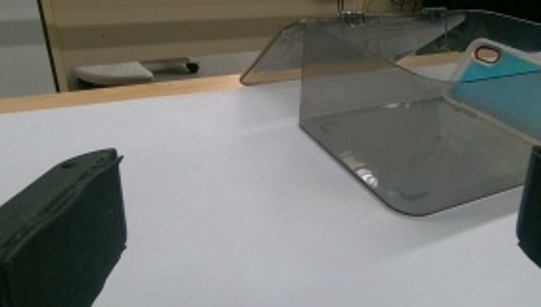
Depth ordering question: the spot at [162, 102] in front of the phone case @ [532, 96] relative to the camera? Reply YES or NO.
NO.
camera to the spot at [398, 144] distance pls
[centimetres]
Looks like 26.8 centimetres.
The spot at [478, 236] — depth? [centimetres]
The camera is 26.9 centimetres from the spot at [478, 236].
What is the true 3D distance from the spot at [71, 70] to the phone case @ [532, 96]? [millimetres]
1390 millimetres or so.
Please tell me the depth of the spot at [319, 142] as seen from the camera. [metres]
Maybe 0.368 metres.
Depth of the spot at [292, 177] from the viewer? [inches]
Estimated at 12.6 inches.
